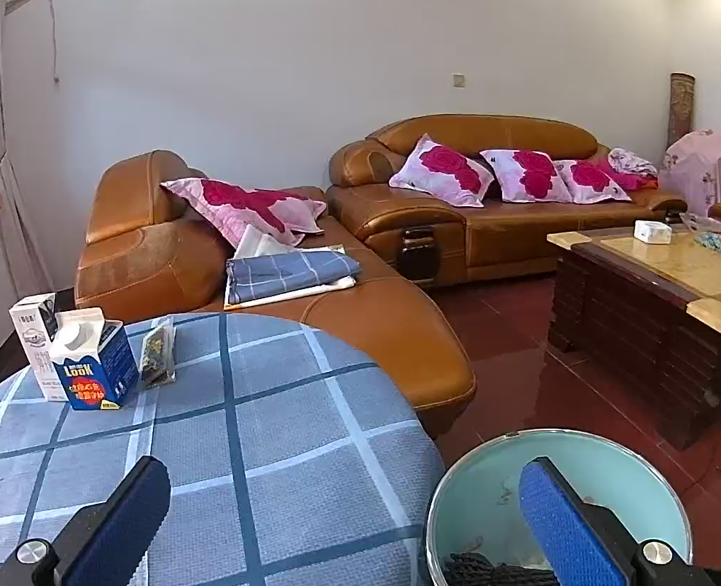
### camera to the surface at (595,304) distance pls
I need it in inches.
53.2

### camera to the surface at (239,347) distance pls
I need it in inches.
20.4

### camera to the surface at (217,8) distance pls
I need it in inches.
84.2

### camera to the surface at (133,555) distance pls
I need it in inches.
3.0

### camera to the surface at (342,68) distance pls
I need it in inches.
98.4

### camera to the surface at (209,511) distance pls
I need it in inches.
11.5

